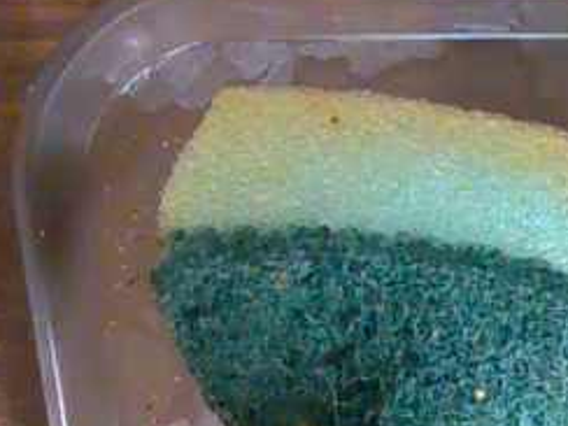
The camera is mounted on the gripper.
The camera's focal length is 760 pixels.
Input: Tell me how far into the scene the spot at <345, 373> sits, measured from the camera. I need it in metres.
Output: 0.080
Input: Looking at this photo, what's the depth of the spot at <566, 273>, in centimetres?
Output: 7.5
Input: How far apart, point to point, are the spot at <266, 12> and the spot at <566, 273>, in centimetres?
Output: 12.3
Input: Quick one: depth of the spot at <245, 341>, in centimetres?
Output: 8.1
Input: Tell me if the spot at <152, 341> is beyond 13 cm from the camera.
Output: yes
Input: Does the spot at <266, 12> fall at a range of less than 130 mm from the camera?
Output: no
